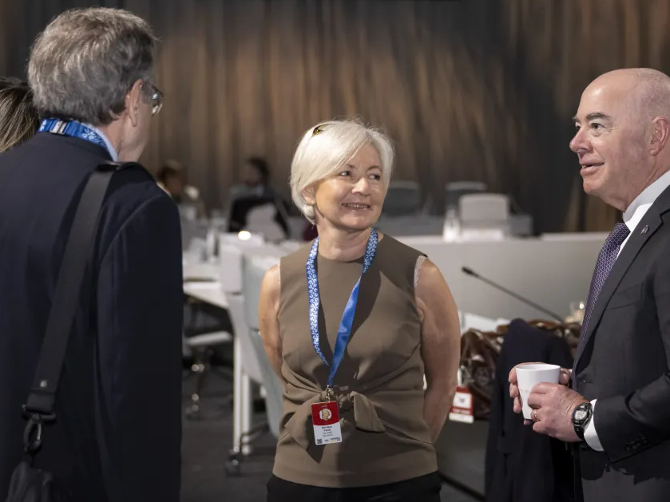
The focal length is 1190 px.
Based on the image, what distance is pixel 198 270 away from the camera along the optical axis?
6.88m

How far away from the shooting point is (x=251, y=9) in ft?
40.4

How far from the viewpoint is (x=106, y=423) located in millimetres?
1442

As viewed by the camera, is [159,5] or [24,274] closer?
[24,274]

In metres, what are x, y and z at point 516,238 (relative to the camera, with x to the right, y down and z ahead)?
(0.97, -0.07, 6.36)

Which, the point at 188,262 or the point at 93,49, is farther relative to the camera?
the point at 188,262

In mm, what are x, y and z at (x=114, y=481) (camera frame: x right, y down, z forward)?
(-270, 282, 1443)

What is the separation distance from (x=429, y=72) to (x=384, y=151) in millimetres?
10545

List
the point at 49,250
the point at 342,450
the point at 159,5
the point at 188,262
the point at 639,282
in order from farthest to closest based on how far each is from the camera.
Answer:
the point at 159,5 > the point at 188,262 > the point at 342,450 > the point at 639,282 > the point at 49,250

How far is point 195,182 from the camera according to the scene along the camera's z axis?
40.1 ft

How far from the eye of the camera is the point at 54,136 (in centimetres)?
153

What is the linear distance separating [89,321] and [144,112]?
0.30m

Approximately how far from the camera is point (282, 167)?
12.5 m

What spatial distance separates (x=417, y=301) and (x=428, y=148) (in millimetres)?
10549

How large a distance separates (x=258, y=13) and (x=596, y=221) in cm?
440

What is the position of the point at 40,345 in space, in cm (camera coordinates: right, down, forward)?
(-37, 12, 148)

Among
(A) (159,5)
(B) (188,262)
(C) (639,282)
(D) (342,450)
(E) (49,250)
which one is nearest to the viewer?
(E) (49,250)

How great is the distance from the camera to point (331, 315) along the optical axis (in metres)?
2.32

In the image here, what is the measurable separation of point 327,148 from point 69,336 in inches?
40.0

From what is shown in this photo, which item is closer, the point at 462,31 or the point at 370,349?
the point at 370,349

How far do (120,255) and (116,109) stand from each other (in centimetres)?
22

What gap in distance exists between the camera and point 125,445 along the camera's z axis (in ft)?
4.71

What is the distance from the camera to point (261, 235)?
694cm
